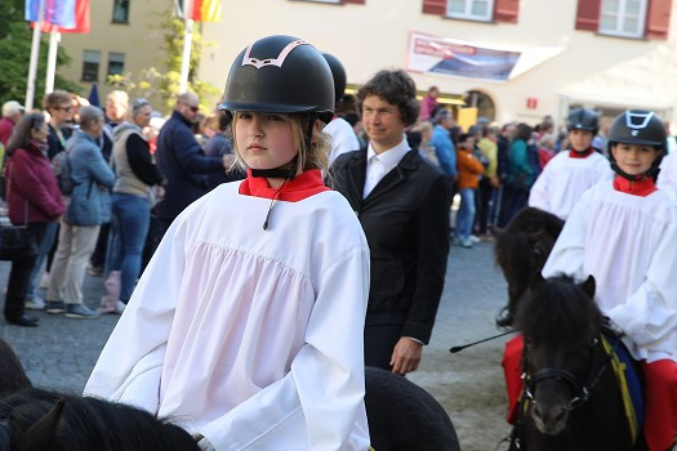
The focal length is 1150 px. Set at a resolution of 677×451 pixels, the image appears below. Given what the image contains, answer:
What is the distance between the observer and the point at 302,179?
10.3 feet

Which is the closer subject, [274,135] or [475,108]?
[274,135]

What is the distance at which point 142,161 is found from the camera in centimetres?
1218

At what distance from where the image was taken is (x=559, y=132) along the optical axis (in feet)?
98.1

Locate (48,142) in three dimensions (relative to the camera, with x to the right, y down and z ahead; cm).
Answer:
(-312, -89, 1217)

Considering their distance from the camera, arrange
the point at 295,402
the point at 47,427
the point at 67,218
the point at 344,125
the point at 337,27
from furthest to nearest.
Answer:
the point at 337,27 → the point at 67,218 → the point at 344,125 → the point at 295,402 → the point at 47,427

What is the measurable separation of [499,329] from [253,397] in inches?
420

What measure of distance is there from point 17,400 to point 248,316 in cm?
69

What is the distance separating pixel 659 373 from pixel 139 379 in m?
3.82

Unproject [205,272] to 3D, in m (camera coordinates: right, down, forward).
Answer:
(-0.36, 0.13, 3.08)

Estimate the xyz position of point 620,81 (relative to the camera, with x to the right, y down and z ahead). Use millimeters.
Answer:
(7867, -4008, 32681)

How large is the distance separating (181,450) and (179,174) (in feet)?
30.5

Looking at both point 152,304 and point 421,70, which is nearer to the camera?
point 152,304

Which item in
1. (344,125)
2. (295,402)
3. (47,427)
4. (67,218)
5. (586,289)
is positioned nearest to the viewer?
(47,427)

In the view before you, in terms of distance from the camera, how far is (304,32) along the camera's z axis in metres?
31.2

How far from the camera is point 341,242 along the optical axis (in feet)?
9.91

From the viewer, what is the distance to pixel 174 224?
329 cm

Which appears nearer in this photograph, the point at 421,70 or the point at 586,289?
the point at 586,289

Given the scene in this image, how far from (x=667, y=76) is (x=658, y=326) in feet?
92.0

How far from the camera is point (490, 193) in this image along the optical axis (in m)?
22.0

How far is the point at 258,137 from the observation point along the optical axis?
122 inches

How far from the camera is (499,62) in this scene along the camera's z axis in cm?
3216

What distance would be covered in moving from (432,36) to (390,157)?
87.5ft
